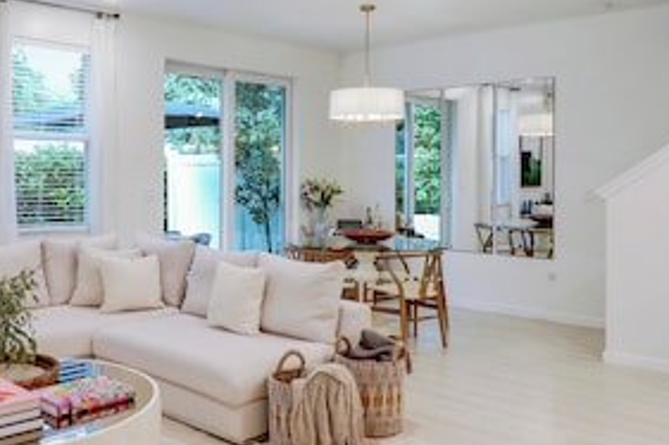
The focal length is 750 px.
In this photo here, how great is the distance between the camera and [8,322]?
114 inches

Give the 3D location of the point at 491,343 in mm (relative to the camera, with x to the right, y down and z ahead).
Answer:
(1209, 954, 6174)

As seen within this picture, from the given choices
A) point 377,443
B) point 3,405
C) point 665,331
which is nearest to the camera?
point 3,405

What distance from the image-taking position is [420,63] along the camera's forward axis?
26.4 ft

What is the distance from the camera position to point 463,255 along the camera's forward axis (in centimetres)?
788

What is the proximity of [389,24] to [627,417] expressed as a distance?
4146mm

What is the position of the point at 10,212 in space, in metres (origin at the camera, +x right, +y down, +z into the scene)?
(-2.45, -0.07, 5.40)

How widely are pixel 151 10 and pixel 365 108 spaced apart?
204 centimetres

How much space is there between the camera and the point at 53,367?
10.3ft

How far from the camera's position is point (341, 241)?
6613 mm

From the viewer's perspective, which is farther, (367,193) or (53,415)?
(367,193)

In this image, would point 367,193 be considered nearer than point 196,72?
No

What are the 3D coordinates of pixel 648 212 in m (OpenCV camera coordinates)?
(2.12, -0.07, 5.45)

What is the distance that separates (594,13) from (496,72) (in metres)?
1.06

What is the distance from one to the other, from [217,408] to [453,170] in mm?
4795

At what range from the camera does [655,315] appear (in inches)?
215

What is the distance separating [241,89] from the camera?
7.62 metres

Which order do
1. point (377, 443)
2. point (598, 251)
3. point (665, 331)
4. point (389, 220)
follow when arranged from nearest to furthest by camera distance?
1. point (377, 443)
2. point (665, 331)
3. point (598, 251)
4. point (389, 220)

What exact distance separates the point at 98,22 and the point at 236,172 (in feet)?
7.01

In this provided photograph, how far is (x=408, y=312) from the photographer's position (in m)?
6.15

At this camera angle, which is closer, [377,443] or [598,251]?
[377,443]

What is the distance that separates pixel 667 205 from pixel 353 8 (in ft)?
9.32

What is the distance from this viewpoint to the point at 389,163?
8.33 m
